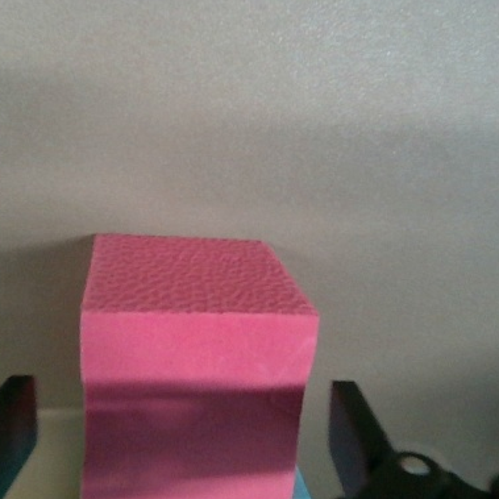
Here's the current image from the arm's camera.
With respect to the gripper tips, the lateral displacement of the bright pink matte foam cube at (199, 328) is 6 millimeters right.
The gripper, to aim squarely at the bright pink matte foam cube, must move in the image up.
